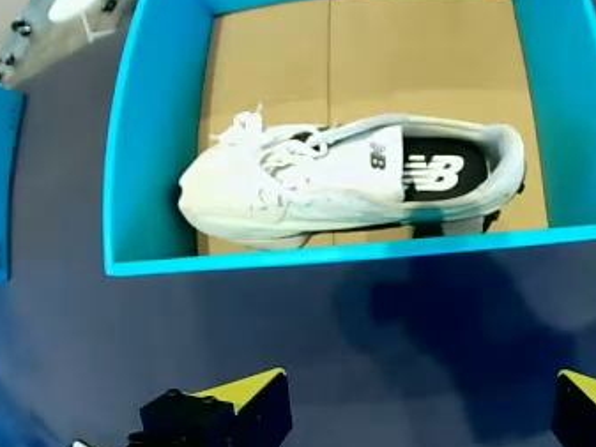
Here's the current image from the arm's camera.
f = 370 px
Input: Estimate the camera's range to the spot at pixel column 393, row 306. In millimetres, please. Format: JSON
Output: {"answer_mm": 333}
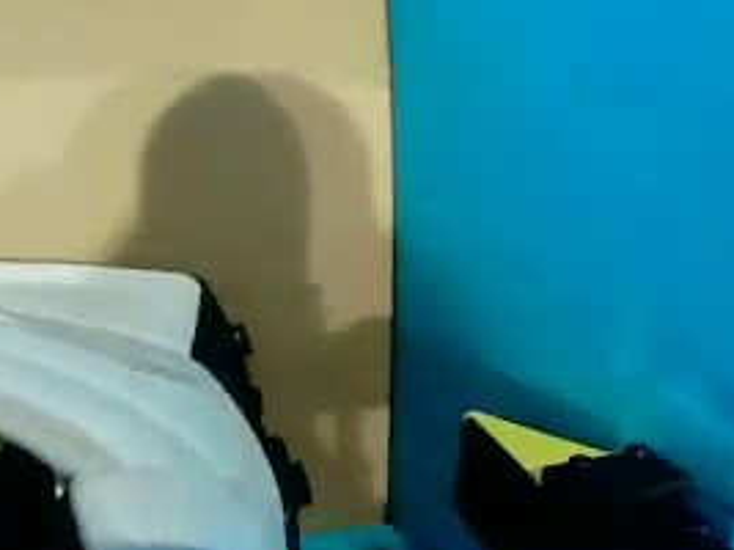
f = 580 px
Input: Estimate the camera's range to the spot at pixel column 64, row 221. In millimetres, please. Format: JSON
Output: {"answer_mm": 150}
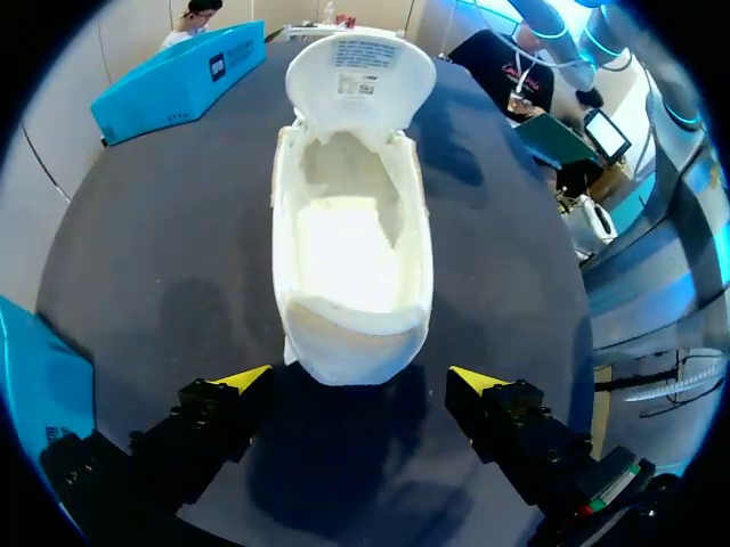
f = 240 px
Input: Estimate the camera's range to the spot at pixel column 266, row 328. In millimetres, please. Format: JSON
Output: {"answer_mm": 180}
